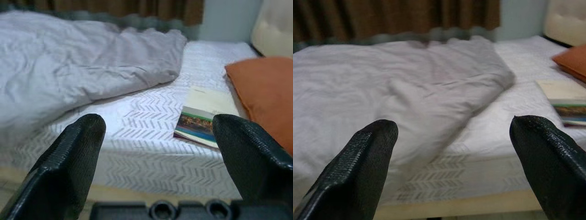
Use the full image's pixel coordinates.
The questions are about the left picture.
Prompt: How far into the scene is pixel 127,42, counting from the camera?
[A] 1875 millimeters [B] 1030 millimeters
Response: B

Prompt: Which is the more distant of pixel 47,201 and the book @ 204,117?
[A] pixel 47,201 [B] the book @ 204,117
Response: B

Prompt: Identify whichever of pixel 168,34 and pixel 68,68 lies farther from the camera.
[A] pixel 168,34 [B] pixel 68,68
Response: A

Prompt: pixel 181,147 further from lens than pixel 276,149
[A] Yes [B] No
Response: A

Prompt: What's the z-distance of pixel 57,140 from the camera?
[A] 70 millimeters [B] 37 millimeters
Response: A

